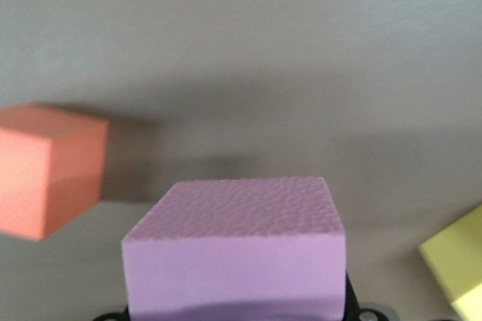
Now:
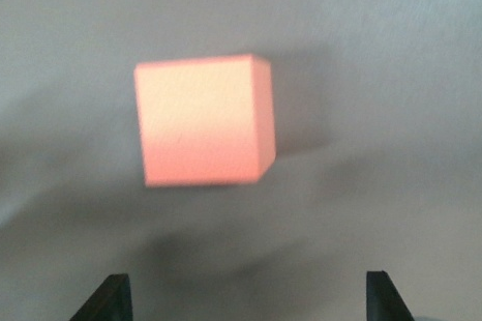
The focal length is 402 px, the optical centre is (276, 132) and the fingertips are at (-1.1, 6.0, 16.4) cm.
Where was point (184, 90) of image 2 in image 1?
out of view
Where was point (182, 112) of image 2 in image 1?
out of view
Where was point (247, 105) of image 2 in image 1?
[40, 178]
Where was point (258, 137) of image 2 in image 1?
[48, 202]
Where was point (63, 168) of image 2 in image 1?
out of view
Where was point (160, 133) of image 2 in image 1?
out of view
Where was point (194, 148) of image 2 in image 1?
out of view
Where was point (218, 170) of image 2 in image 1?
[7, 223]
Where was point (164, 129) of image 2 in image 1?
out of view
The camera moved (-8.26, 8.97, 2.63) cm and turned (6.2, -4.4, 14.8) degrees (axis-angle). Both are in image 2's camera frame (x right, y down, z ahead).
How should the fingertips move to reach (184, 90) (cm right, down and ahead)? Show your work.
Same point in image 1: out of view, so can't triangulate
Estimated depth ≈ 19.2 cm
Right of the camera = (x - centre x) · depth / focal length = (184 - 276) · 19.2 / 402 = -4.4 cm
Down from the camera = (y - centre y) · depth / focal length = (90 - 132) · 19.2 / 402 = -2.0 cm
From the fingertips = (right, down, depth) - fingertips = (-4.4, -2.0, 19.2) - (-1.1, 6.0, 16.4) = (-3.3, -8.0, 2.8) cm
Is that point where the fingertips would close? no
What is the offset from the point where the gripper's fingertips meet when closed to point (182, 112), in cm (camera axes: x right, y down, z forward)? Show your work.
Same point in image 1: out of view, so can't triangulate
Estimated depth ≈ 19.4 cm
Right of the camera = (x - centre x) · depth / focal length = (182 - 276) · 19.4 / 402 = -4.5 cm
Down from the camera = (y - centre y) · depth / focal length = (112 - 132) · 19.4 / 402 = -1.0 cm
From the fingertips = (right, down, depth) - fingertips = (-4.5, -1.0, 19.4) - (-1.1, 6.0, 16.4) = (-3.4, -7.0, 3.0) cm
Is that point where the fingertips would close? no
